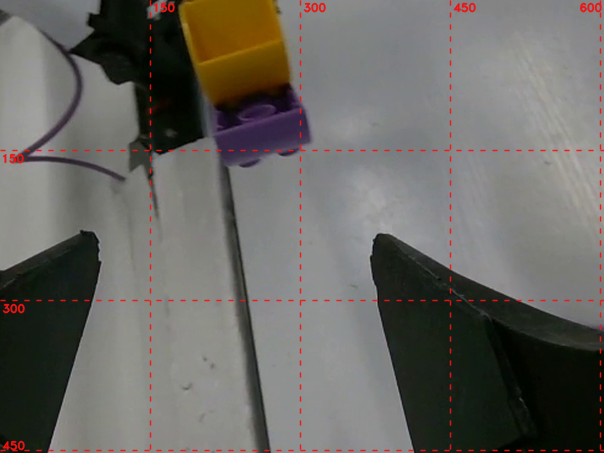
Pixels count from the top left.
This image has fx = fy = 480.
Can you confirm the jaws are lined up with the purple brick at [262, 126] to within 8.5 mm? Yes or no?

No.

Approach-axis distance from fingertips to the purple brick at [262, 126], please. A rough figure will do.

Approx. 34 mm.

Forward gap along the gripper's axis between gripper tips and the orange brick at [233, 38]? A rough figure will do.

Approx. 69 mm.

